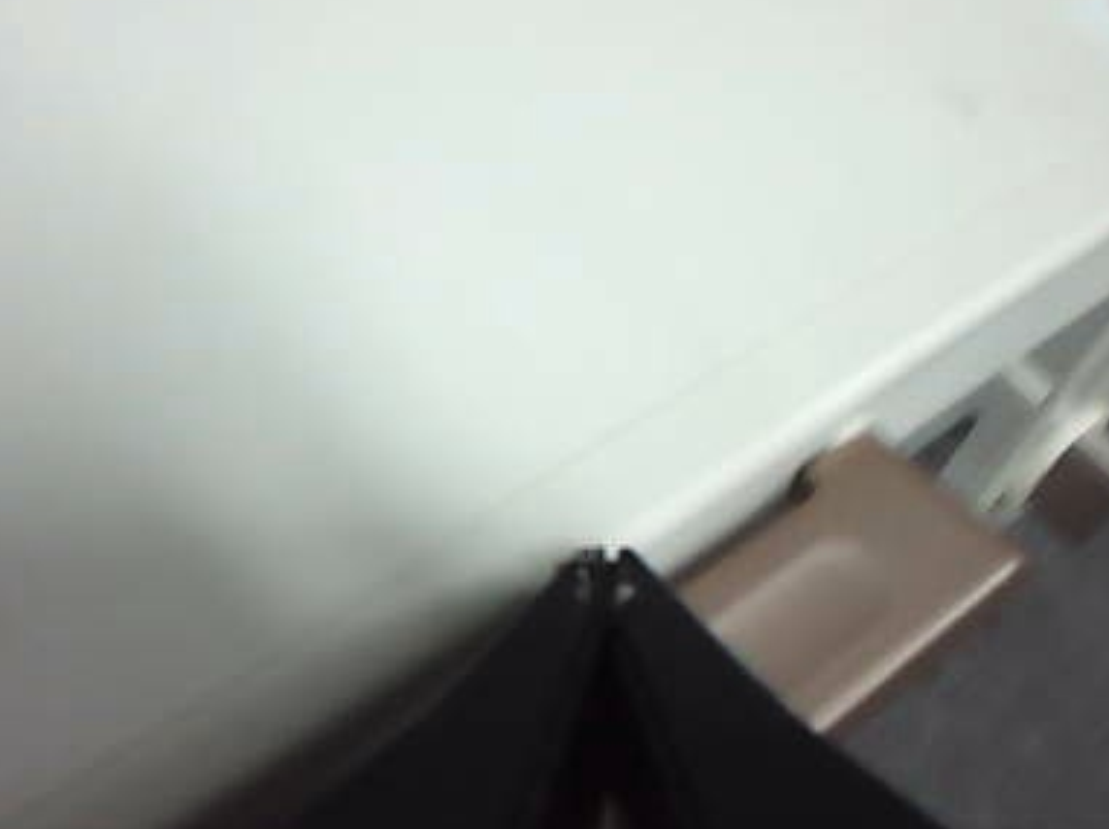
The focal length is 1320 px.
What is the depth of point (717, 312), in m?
0.171
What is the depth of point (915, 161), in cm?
19.3
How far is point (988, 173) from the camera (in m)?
0.194
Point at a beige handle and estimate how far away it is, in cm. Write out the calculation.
Pixel: (860, 603)
Edges: (786, 504), (921, 652)
Span in the image = sqrt((921 - 786)**2 + (652 - 504)**2) = 200 px
Actual span ~ 2.4 cm
Depth = focal length * actual span / span in the image = 1320 * 2.4 / 200 = 15.8 cm
